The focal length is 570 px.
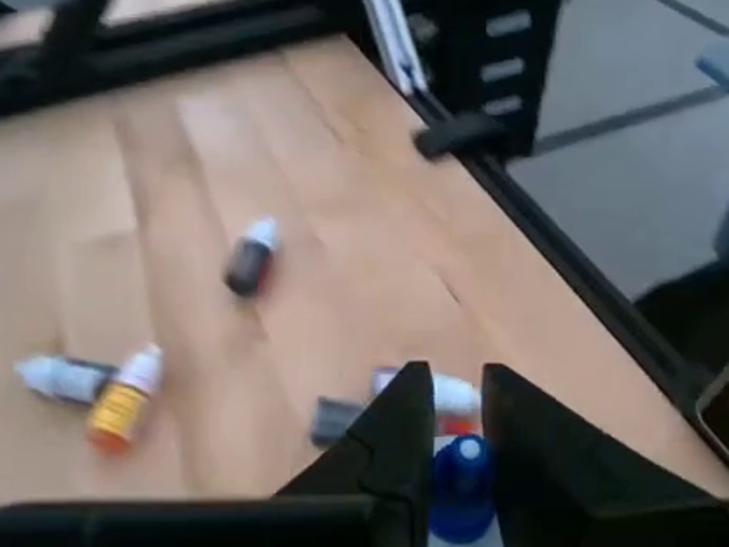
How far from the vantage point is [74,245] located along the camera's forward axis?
0.34 m

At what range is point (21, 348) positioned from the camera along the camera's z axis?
29.1 cm

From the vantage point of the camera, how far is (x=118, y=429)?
0.24m

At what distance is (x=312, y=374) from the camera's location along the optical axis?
267 mm

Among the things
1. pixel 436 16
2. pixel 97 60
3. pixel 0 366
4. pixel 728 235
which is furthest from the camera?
pixel 728 235

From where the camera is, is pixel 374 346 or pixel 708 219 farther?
pixel 708 219

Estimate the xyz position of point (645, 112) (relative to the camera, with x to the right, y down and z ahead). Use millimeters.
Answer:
(945, -540, 1846)

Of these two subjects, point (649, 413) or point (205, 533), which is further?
point (649, 413)

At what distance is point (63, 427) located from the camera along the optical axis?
259 mm

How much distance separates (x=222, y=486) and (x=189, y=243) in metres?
0.15

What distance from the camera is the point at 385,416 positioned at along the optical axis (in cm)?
8.1

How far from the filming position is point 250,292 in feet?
0.98

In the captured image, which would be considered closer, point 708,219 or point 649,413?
point 649,413

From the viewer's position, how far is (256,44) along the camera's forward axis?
1.568 ft

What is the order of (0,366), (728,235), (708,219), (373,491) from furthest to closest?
1. (708,219)
2. (728,235)
3. (0,366)
4. (373,491)

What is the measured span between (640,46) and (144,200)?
2.32 meters

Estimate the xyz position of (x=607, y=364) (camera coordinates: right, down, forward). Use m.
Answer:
(0.114, 0.043, 0.257)

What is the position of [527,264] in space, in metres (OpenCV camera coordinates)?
(0.089, -0.005, 0.302)

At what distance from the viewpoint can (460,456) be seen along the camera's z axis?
0.09 meters

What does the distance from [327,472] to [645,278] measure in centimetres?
145.9

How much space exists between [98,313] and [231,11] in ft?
1.03

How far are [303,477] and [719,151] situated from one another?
198.8cm
